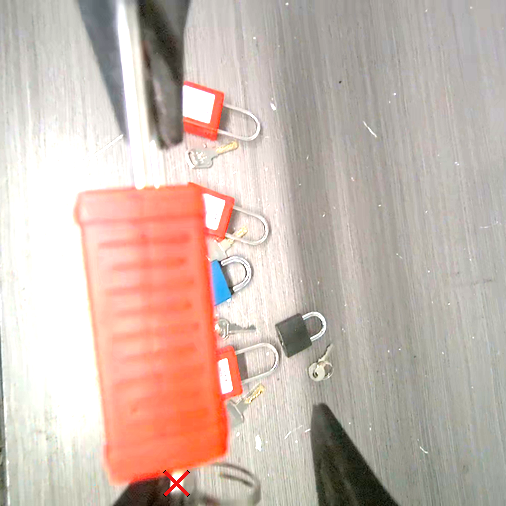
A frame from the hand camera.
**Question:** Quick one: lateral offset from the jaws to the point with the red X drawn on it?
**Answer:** 1.7 centimeters to the left

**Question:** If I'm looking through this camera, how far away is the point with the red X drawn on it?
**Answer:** about 6.5 centimeters

